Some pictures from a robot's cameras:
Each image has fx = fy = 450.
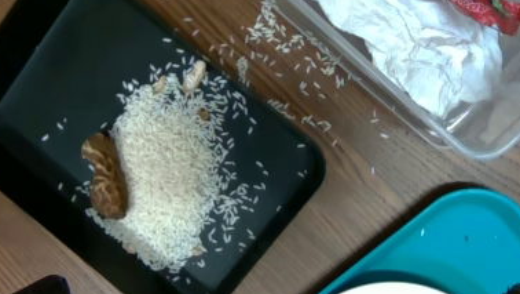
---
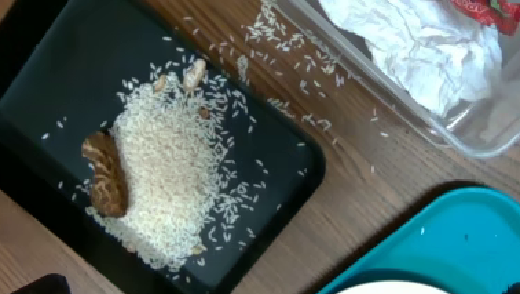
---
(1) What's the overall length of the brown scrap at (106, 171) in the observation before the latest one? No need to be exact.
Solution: 72 mm
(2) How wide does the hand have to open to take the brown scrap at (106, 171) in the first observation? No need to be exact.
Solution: 25 mm
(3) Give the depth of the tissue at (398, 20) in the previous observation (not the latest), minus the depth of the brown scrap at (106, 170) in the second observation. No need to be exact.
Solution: -57 mm
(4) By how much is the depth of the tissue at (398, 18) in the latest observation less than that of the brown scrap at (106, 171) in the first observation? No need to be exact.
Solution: 47 mm
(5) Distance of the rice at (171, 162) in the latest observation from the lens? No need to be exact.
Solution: 373 mm
